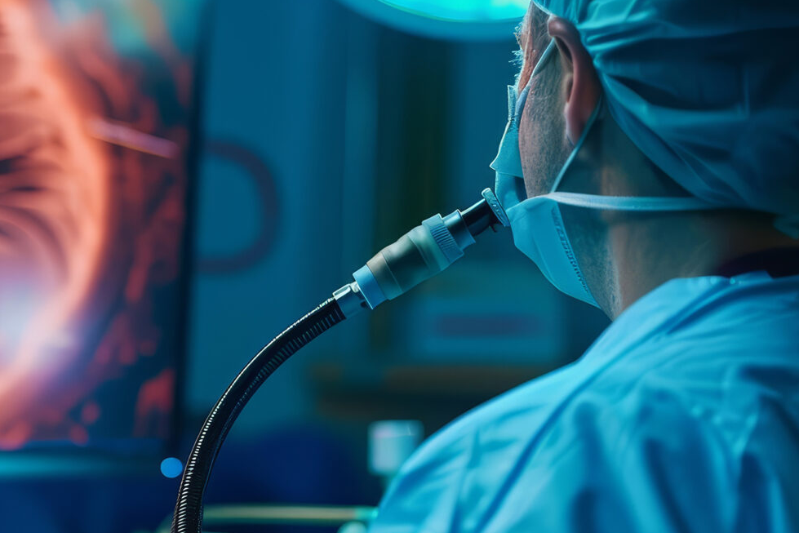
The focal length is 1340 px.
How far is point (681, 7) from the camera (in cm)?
54.6
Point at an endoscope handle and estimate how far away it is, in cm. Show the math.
Pixel: (421, 253)
Edge pixels: (339, 304), (499, 203)
Size in pixels = √((499 - 339)² + (304 - 203)²) = 189 px
True size ≈ 9.9 cm
Depth = focal length · true size / size in pixels = 1340 · 9.9 / 189 = 70.2 cm
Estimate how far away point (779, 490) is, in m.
0.481
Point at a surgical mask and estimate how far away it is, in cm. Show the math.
Pixel: (547, 212)
Edge pixels: (509, 87), (597, 304)
Size in pixels = √((597 - 509)² + (304 - 87)²) = 234 px
True size ≈ 11.8 cm
Depth = focal length · true size / size in pixels = 1340 · 11.8 / 234 = 67.6 cm
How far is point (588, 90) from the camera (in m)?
0.605
